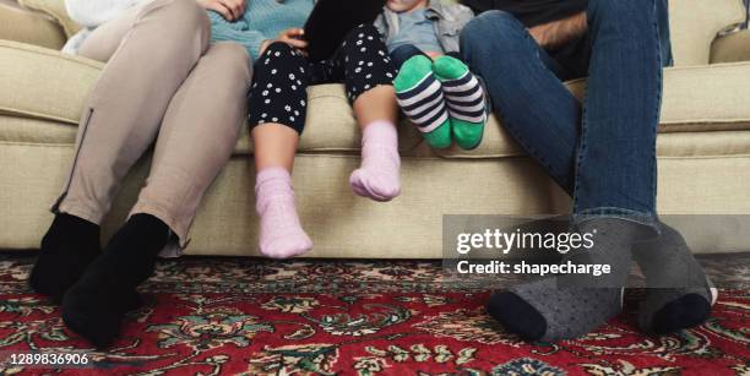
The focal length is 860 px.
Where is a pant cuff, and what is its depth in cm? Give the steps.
Pixel: (617, 214)
Edges: (574, 213), (657, 219)
Size in pixels = √((657 − 574)² + (219 − 213)²) = 83 px
True size ≈ 14.2 cm
Depth = focal length × true size ÷ size in pixels = 860 × 14.2 ÷ 83 = 147.1 cm
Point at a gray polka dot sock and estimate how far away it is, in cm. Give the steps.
Pixel: (572, 290)
Edges: (514, 332), (642, 228)
Size in pixels = √((642 − 514)² + (332 − 228)²) = 165 px
True size ≈ 27.4 cm
Depth = focal length × true size ÷ size in pixels = 860 × 27.4 ÷ 165 = 142.8 cm
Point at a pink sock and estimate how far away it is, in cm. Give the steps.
Pixel: (278, 216)
Edges: (267, 168), (287, 257)
Size in pixels = √((287 − 267)² + (257 − 168)²) = 91 px
True size ≈ 16.6 cm
Depth = focal length × true size ÷ size in pixels = 860 × 16.6 ÷ 91 = 156.9 cm
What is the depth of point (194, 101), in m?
1.67
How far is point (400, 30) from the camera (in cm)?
214.2
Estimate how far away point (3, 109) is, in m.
1.80
